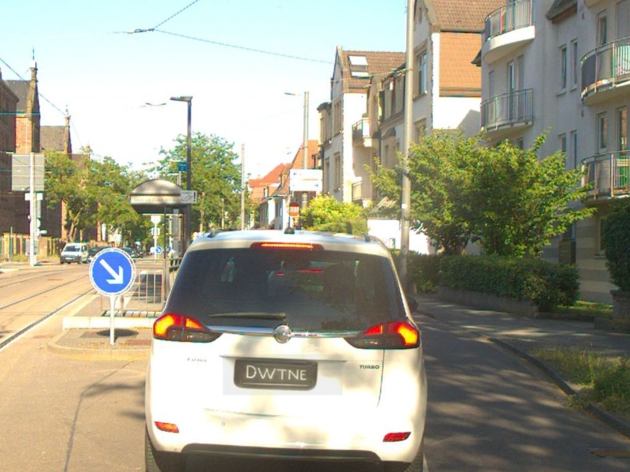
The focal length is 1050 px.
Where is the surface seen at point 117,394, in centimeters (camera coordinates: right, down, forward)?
(-206, 158, 1086)

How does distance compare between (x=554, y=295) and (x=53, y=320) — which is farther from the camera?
(x=554, y=295)

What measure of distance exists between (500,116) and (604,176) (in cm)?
1151

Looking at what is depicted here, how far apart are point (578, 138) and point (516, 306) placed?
9.04 metres

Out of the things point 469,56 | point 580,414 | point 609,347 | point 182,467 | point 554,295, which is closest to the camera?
point 182,467

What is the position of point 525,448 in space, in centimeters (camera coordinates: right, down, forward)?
(170, 164, 867)

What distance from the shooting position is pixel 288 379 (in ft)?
20.5

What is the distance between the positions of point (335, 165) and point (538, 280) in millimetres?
47380

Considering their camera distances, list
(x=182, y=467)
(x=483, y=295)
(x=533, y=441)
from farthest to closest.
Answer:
1. (x=483, y=295)
2. (x=533, y=441)
3. (x=182, y=467)

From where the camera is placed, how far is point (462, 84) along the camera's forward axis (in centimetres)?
5066

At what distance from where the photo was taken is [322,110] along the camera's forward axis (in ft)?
250

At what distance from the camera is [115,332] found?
54.7 ft

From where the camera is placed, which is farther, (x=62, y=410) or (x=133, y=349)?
(x=133, y=349)

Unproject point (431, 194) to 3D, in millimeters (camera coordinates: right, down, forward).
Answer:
(3865, -1317, 35435)

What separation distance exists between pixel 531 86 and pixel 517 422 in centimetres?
2766

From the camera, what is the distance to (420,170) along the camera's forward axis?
36.8 m

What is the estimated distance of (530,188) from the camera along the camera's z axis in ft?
96.4

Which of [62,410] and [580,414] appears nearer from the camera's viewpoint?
[62,410]

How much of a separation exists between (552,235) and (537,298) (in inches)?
230

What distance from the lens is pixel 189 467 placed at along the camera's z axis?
20.2ft

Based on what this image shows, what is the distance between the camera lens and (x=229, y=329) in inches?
246

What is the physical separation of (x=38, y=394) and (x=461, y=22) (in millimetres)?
43008

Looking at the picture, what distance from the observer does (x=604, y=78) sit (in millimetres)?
28505
